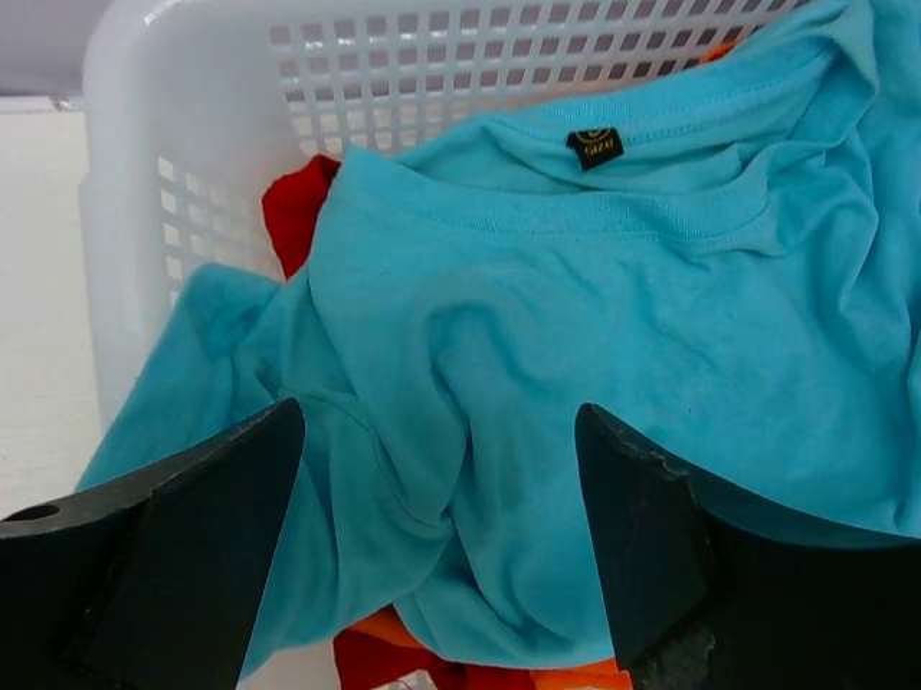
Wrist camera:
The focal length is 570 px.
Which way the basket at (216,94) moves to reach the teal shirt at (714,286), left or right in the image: right.
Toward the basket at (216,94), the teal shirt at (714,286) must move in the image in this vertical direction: up.
